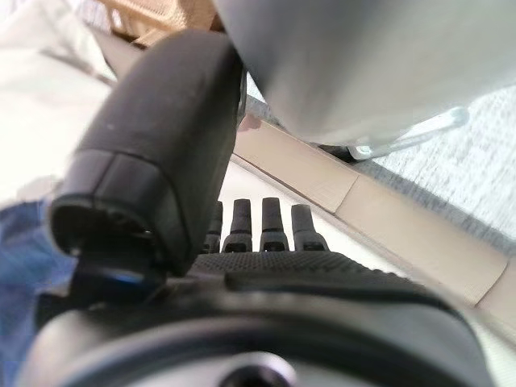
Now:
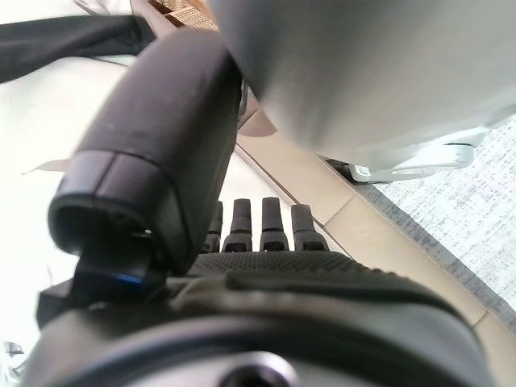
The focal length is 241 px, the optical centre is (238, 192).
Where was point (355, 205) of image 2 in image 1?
[361, 186]
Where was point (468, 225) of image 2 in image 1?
[473, 178]
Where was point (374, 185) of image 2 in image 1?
[373, 160]
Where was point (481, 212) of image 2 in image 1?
[483, 163]
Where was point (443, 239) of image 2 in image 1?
[451, 197]
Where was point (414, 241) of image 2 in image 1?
[423, 208]
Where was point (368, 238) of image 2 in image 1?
[380, 215]
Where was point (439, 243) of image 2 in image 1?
[448, 203]
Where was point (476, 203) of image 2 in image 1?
[476, 155]
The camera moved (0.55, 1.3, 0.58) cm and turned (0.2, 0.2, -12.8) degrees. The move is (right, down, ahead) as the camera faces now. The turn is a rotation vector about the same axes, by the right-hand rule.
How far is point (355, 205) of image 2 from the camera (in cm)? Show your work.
Same point in image 1: (361, 186)
Lens distortion: small
Without the rotation = (361, 186) rotated by (-0.2, -0.2, 12.8) degrees = (358, 214)
Disparity in y = 214 − 205 = 9 px, too small to triangulate
Depth ≈ 34.4 cm
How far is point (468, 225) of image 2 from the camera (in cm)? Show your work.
Same point in image 1: (473, 178)
Lens distortion: small
Without the rotation = (473, 178) rotated by (-0.2, -0.2, 12.8) degrees = (469, 231)
Disparity in y = 231 − 225 = 6 px, too small to triangulate
Depth ≈ 46.1 cm
